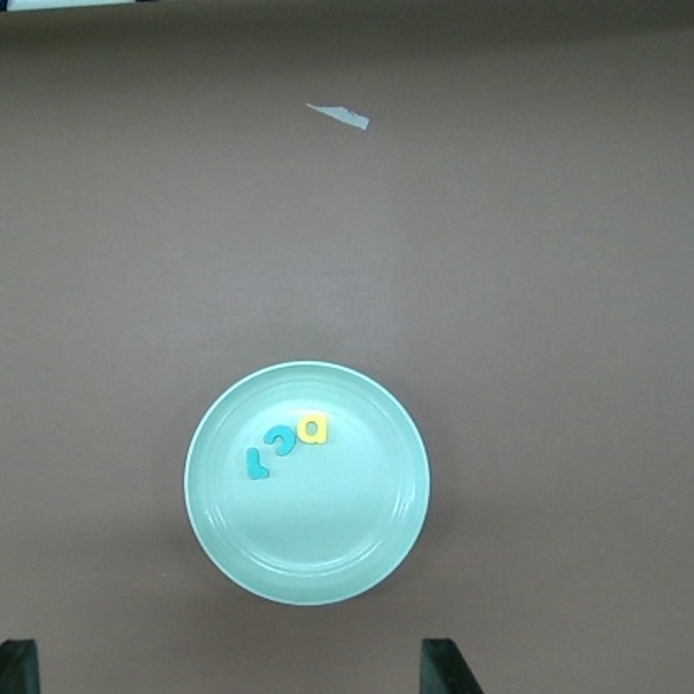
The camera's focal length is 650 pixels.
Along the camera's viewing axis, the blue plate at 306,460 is 542mm out.
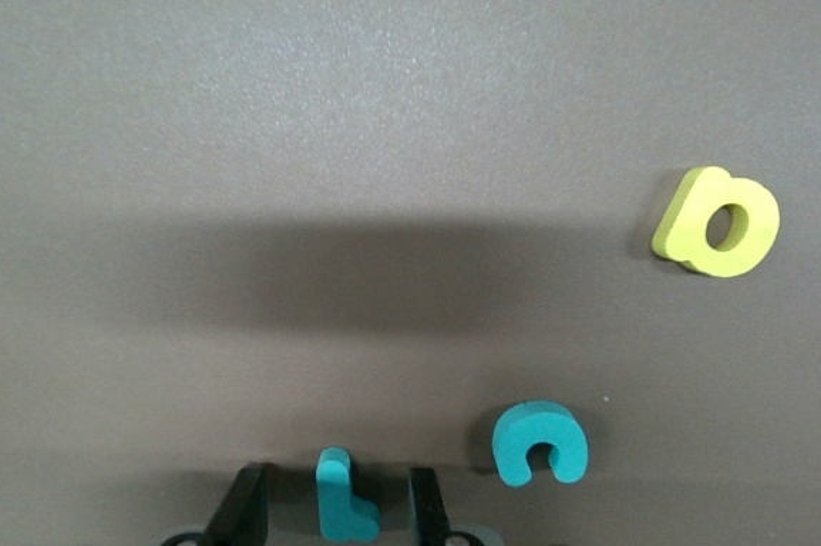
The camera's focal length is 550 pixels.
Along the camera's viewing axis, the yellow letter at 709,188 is 134mm out.
